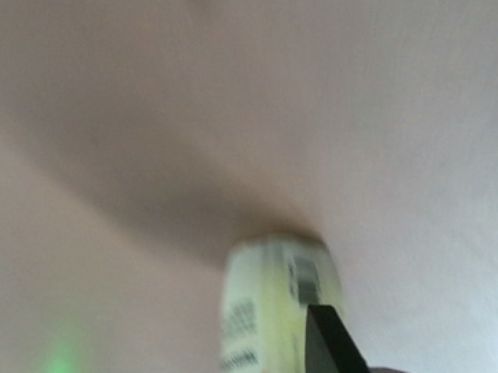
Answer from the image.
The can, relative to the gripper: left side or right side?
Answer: right
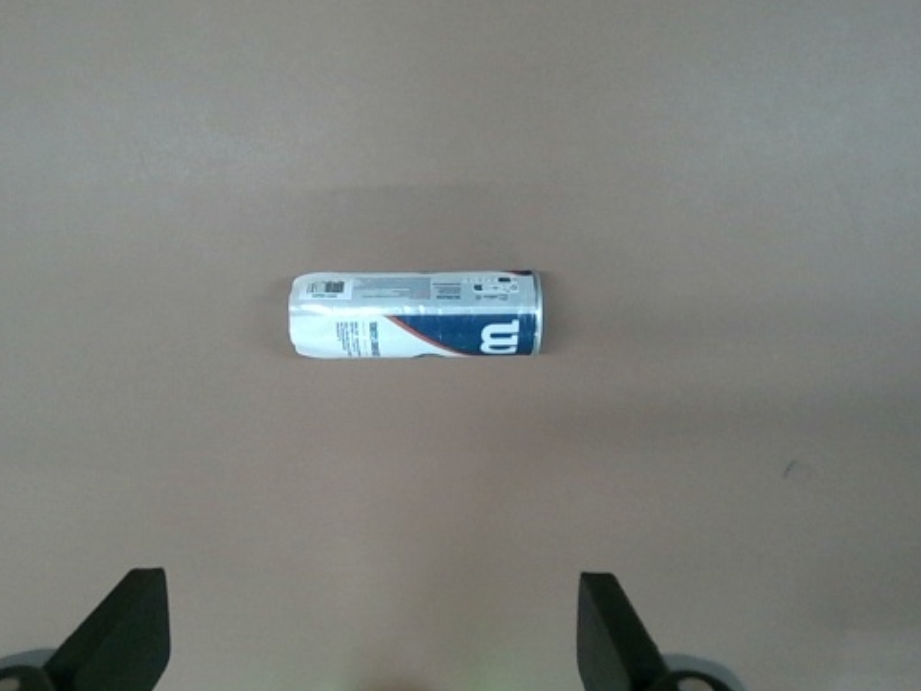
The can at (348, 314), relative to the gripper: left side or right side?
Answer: left
